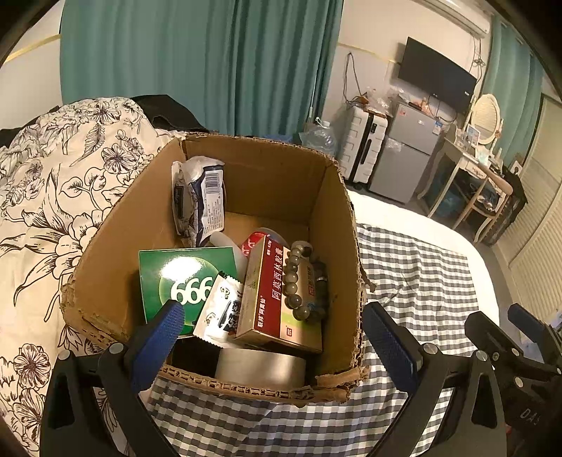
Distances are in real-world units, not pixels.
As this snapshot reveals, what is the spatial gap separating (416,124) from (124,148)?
163.9 cm

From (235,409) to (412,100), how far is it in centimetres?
201.2

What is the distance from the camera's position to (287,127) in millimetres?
1810

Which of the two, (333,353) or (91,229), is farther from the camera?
(91,229)

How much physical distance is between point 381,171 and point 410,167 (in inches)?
9.65

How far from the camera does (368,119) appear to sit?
47.17 inches

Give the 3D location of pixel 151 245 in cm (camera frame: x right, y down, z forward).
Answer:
(-14.9, 0.6, 23.7)

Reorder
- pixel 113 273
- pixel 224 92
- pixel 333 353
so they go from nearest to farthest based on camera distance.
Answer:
pixel 333 353 → pixel 113 273 → pixel 224 92

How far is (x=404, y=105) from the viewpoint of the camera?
1044 mm

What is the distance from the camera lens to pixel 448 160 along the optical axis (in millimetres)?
1247

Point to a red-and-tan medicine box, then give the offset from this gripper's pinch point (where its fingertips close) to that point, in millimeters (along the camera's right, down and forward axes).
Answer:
(270, 299), offset (-1, 11, 33)

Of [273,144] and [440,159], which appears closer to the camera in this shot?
[273,144]

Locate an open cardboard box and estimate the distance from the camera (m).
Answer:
(116, 245), 0.168 m

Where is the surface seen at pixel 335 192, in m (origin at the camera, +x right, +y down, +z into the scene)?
(0.070, -0.053, 0.227)

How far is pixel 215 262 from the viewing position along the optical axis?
0.183 meters

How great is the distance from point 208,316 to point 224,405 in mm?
122

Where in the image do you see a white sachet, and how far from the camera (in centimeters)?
(218, 309), 16.8 centimeters

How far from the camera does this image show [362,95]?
1362 millimetres

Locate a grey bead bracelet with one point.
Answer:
[293,280]

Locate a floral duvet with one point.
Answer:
[46, 196]

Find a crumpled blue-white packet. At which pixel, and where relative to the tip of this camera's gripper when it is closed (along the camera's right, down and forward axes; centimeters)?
(200, 196), offset (-8.3, -8.6, 10.9)

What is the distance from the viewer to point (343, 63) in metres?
1.237

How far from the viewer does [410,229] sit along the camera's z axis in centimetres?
39.4
